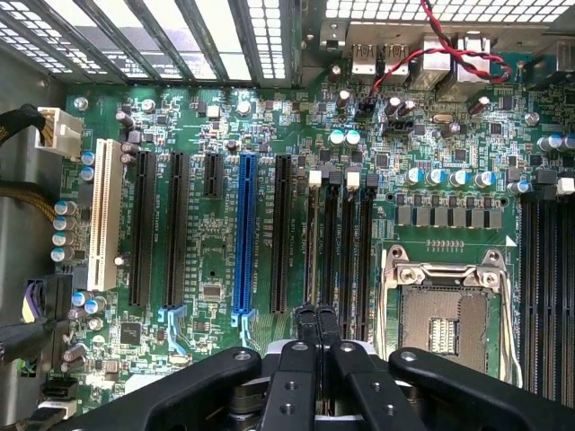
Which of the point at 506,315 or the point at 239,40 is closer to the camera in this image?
the point at 239,40

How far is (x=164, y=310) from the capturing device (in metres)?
0.20

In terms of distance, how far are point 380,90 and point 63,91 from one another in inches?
7.61

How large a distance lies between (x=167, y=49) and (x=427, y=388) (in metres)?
0.18

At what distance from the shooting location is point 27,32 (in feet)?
0.53

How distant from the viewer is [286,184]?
0.20 meters

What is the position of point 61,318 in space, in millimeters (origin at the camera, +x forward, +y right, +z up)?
(202, -130, -57)

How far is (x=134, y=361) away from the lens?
0.21 m

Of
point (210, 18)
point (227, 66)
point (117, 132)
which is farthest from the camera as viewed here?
point (117, 132)

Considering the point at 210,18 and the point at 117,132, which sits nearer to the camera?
the point at 210,18

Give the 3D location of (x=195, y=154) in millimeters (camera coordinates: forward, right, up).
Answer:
(212, -55, 39)

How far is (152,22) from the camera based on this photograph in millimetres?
151

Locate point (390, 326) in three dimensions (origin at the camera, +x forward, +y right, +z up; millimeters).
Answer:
(203, 60, -62)

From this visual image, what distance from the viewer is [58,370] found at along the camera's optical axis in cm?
20.7

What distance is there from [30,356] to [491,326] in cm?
23.8

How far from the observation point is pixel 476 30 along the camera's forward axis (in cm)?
17.7

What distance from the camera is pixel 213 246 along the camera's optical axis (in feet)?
0.69

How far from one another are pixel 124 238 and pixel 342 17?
171 mm

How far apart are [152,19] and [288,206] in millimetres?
111

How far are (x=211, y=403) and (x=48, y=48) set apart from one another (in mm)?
187

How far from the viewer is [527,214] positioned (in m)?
0.20

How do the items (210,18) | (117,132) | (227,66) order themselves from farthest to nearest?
(117,132), (227,66), (210,18)

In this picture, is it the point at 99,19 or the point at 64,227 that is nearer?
the point at 99,19
